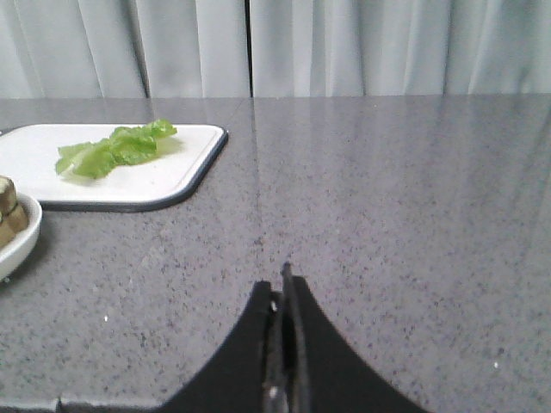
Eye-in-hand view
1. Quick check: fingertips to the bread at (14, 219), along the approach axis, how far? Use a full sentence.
The gripper's remaining advance to be level with the bread at (14, 219) is 0.212 m.
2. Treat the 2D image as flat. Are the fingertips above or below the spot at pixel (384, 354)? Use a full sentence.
The fingertips appear above the spot at pixel (384, 354) in the 2D image.
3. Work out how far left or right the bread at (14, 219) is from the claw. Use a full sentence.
The lateral move that lines the hand up with the bread at (14, 219) is 0.210 m to the left.
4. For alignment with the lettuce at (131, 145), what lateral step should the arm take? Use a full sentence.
The lateral move that lines the hand up with the lettuce at (131, 145) is 0.166 m to the left.
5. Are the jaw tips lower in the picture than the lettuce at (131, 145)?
Yes.
